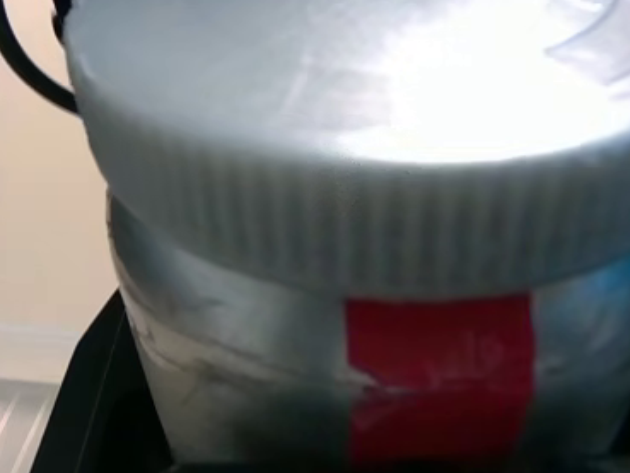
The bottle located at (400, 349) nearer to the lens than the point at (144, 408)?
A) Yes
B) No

A)

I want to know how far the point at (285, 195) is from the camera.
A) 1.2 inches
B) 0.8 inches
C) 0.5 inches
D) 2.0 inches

D)

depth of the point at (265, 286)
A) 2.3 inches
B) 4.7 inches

A)

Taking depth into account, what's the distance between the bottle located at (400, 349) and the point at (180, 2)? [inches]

1.5 inches

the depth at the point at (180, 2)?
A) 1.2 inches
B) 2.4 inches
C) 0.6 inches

B)

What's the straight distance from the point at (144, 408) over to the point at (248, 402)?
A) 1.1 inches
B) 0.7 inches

A)

